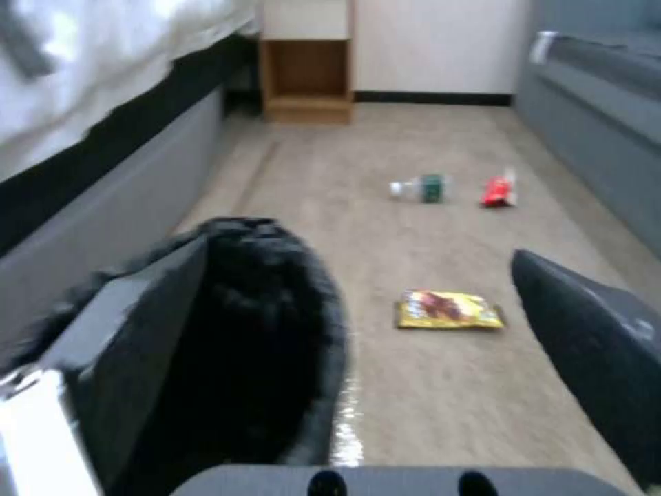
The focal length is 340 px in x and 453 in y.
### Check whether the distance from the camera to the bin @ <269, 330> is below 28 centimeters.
no

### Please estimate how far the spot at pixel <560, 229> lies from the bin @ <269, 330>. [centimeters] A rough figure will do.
about 90 centimeters

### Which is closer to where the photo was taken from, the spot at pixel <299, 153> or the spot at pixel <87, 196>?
the spot at pixel <87, 196>

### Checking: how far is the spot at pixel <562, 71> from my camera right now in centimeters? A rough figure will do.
about 119 centimeters

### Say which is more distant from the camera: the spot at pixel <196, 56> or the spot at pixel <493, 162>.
the spot at pixel <493, 162>

